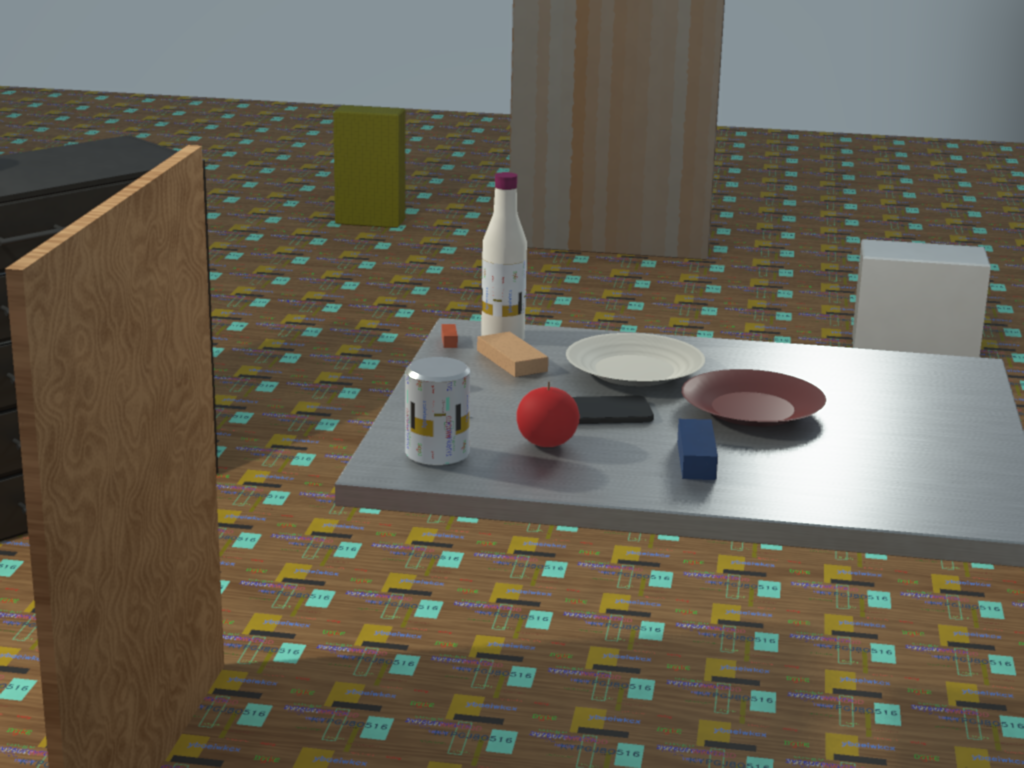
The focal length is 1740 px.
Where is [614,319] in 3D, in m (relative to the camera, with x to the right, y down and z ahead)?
(0.259, -0.163, 4.410)

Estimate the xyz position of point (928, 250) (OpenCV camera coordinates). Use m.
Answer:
(0.995, -0.319, 4.165)

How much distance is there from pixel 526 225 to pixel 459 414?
9.880 ft

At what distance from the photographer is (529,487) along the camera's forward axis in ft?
6.412

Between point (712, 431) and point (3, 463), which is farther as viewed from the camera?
point (3, 463)

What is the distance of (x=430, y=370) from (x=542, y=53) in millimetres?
2937

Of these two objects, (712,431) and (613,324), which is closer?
(712,431)

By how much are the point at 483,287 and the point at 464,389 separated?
0.428 meters

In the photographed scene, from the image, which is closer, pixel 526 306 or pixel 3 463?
pixel 3 463

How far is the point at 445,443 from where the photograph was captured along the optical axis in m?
1.989

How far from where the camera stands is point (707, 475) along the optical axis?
198.2 centimetres

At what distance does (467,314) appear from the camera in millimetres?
4423

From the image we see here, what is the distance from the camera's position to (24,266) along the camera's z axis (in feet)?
6.321

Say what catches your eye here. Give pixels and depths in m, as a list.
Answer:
- bottle (504, 263): 2.355 m
- plate (754, 396): 2.221 m

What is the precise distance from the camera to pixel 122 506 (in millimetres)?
2273

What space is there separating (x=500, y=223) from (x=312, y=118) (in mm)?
4291

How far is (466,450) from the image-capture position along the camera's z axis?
2.015m

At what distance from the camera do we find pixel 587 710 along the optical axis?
8.774ft
